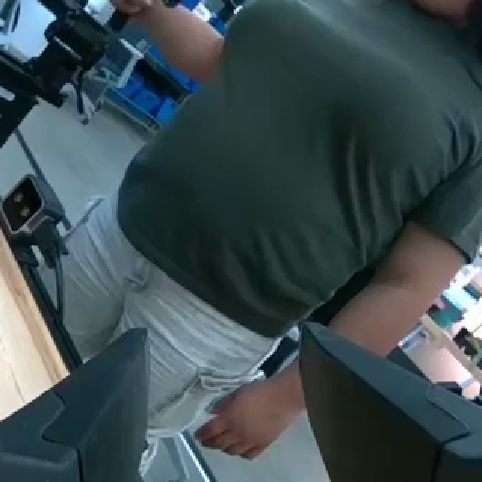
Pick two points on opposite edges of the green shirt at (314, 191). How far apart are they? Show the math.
True span ≈ 42.0 cm
Edges: (225, 315), (438, 19)
Apparent span = √((438 − 225)² + (315 − 19)²) = 365 px
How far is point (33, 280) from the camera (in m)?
0.40
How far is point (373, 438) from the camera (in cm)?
7.3
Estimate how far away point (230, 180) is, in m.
0.54
